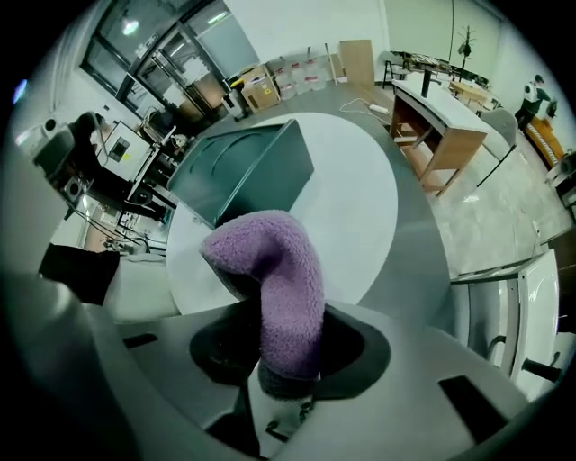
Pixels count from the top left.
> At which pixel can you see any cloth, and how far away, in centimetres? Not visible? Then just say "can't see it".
274,278, 7 cm
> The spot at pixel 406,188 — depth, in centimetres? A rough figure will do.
about 72 cm
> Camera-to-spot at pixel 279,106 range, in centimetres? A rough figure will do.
about 174 cm
